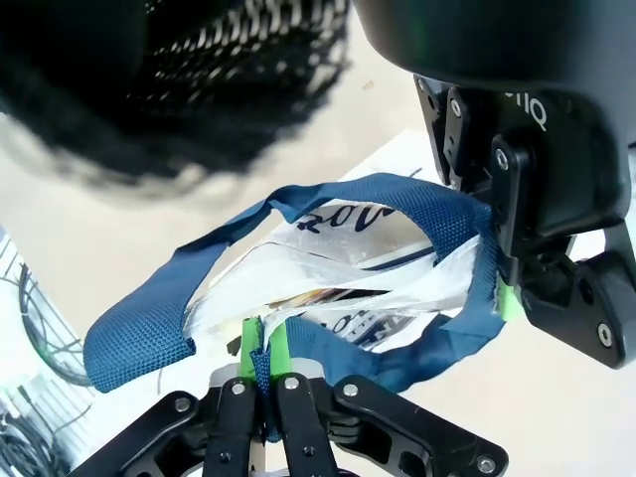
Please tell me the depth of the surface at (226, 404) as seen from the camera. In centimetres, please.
In camera coordinates, the surface at (226, 404) has a depth of 8.9 cm.
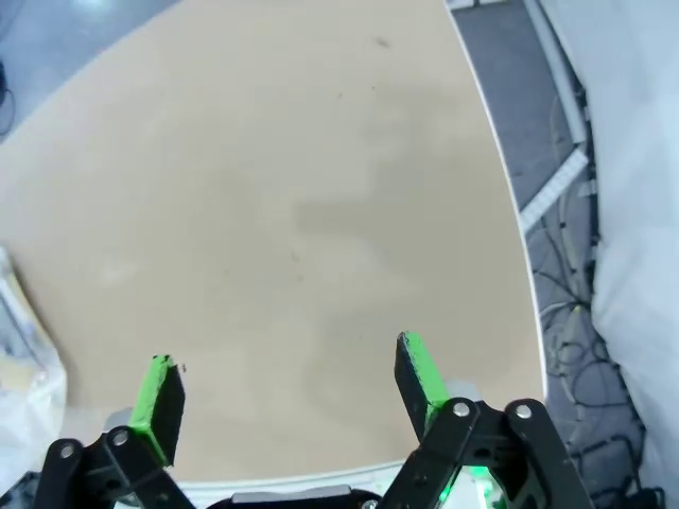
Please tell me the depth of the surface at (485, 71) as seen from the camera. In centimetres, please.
In camera coordinates, the surface at (485, 71) has a depth of 111.1 cm.
